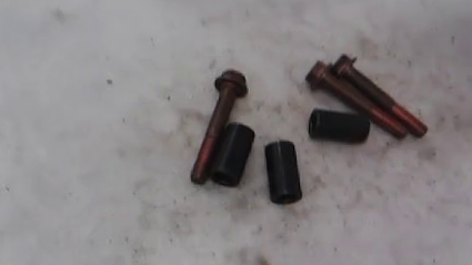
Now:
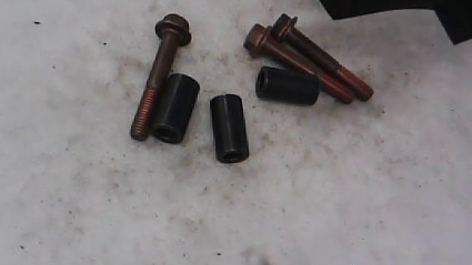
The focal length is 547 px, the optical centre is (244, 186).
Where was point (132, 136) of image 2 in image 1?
[192, 181]
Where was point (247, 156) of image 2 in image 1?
[299, 198]
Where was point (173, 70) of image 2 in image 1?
[231, 120]
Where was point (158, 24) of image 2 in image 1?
[217, 79]
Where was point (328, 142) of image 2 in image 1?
[379, 183]
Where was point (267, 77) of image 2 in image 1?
[318, 119]
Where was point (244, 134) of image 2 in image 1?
[297, 176]
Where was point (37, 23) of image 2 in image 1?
[109, 82]
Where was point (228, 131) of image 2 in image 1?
[280, 174]
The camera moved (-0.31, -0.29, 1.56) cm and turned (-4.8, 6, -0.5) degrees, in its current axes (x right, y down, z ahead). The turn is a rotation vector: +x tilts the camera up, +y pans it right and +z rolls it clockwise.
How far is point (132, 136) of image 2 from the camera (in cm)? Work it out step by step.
In image 1: (192, 181)
Lens distortion: small
Without the rotation = (192, 181) rotated by (4.8, -6, 0.5) degrees = (133, 134)
Disparity in y = 134 - 136 = -2 px, too small to triangulate
Depth: about 28.0 cm
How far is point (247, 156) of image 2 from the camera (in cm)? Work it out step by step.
In image 1: (299, 198)
Lens distortion: small
Without the rotation = (299, 198) rotated by (4.8, -6, 0.5) degrees = (242, 152)
Disparity in x = 242 - 247 = -5 px, too small to triangulate
Depth: about 29.5 cm
